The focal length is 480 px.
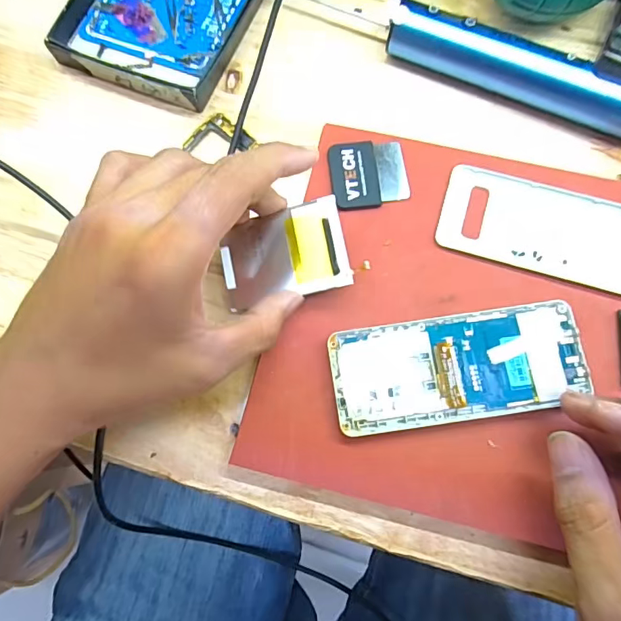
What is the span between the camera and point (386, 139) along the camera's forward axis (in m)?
0.27

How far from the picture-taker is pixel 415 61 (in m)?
0.29

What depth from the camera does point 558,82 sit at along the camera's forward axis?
0.26 meters

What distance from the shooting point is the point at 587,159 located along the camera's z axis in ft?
0.90

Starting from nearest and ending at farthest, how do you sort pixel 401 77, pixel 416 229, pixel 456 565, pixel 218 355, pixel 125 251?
1. pixel 125 251
2. pixel 218 355
3. pixel 456 565
4. pixel 416 229
5. pixel 401 77

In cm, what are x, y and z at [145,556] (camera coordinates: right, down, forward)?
(-11.2, 16.7, 32.3)

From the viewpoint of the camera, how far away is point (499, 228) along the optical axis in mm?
255

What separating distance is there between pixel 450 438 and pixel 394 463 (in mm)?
30

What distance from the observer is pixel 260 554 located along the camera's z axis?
0.36 metres

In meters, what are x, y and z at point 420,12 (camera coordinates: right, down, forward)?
(0.061, -0.167, 0.266)

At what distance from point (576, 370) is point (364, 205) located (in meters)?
0.13

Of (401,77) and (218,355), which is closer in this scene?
(218,355)

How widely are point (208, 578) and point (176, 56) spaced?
0.34 m

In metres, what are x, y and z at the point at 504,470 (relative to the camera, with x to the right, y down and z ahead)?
(0.091, 0.075, 0.223)

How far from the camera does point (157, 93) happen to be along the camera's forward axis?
28.2 cm

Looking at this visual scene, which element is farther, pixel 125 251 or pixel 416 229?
pixel 416 229

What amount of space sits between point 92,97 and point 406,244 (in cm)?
21.0

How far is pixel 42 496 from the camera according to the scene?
0.64 m

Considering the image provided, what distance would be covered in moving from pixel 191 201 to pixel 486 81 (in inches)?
8.15

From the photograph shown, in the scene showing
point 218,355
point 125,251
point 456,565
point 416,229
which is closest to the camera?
point 125,251

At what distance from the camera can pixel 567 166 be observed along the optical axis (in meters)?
0.28

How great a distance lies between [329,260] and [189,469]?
0.12 metres

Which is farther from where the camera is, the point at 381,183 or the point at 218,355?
the point at 381,183
